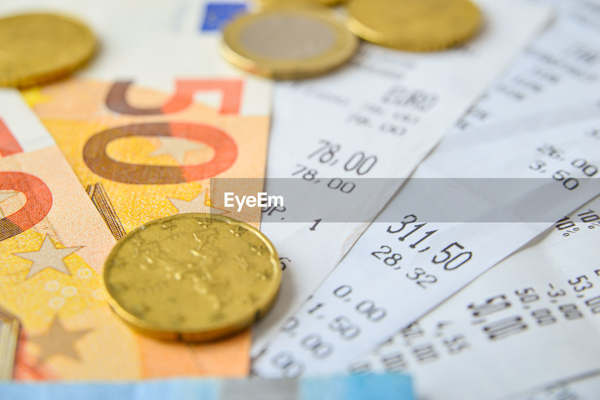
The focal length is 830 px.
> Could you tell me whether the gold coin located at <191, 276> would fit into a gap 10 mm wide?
no
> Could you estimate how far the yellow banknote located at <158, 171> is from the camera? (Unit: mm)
118
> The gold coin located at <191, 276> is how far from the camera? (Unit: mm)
98
